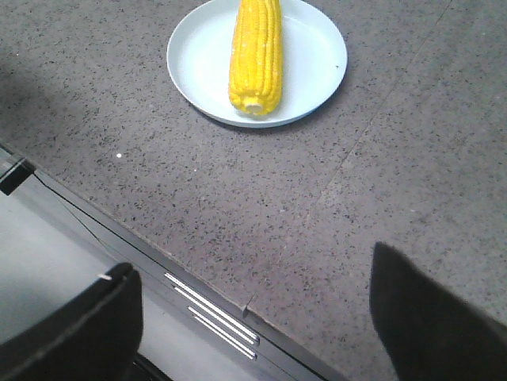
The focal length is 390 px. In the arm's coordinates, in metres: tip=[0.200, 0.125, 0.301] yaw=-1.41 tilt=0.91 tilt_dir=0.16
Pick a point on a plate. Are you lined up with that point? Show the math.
Plate: pixel (200, 45)
Going straight down, the gripper lands at: (262, 367)
Offset right in the image ≈ -0.060 m
Offset up in the image ≈ 0.318 m
Image right, in the arm's axes = (cos(yaw), sin(yaw)) = (cos(-1.41), sin(-1.41)) = (0.160, -0.987)
Image up, in the arm's axes = (-sin(yaw), cos(yaw)) = (0.987, 0.160)
Move = offset right × image right + offset up × image up = -0.060 × (0.160, -0.987) + 0.318 × (0.987, 0.160) = (0.304, 0.110) m
Goal = tip + move = (0.200, 0.125) + (0.304, 0.110) = (0.504, 0.235) m
Length of the move = √(0.304² + 0.110²) = 0.323 m
Lined up (within 0.02 m)? 0.323 ≥ 0.02, so no
